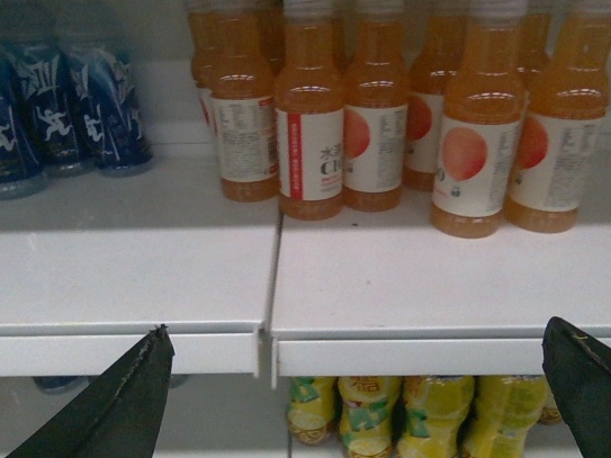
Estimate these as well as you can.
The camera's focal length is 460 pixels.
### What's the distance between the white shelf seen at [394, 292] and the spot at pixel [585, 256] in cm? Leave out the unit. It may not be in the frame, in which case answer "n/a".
17.5

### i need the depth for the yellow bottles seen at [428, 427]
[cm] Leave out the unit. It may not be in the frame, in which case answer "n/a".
43.8

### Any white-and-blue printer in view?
No.

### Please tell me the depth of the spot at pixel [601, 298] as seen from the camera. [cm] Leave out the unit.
33.0

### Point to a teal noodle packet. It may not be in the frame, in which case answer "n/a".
n/a

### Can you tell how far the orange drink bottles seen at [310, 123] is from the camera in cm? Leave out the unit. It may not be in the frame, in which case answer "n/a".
39.1

